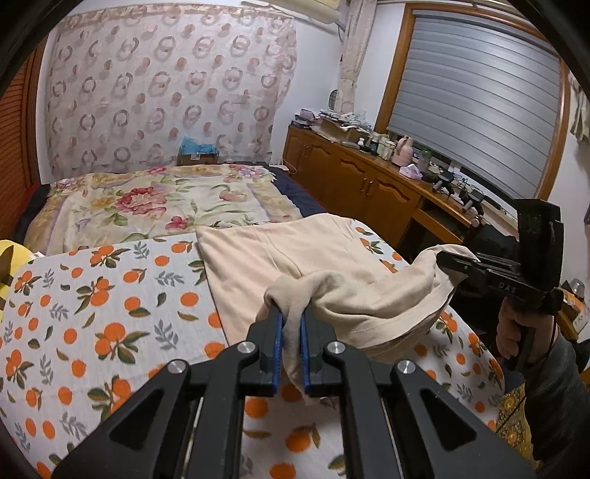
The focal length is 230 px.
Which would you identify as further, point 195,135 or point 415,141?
point 195,135

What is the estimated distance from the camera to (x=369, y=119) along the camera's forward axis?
1.70 metres

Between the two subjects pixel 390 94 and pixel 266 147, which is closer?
pixel 390 94

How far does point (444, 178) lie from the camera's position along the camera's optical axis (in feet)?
3.59

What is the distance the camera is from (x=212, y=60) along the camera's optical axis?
4.253 feet

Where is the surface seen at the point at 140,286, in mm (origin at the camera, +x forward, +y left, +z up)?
(225, 183, -50)

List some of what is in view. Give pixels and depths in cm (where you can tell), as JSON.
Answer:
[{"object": "orange-print bedspread", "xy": [92, 295]}, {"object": "beige shirt", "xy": [280, 258], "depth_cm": 31.2}]

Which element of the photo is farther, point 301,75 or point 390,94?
point 301,75

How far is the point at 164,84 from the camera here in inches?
48.67

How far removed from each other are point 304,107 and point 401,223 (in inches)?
60.49

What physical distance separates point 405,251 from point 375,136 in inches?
37.73

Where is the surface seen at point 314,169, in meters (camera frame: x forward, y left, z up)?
(1.863, -0.190, 0.646)

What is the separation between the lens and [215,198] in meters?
0.99

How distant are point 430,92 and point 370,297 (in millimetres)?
1899

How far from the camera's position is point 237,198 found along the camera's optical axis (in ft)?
3.40

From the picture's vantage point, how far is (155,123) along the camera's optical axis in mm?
1392

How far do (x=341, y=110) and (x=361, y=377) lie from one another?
2151 millimetres

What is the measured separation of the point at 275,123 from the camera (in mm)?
1963
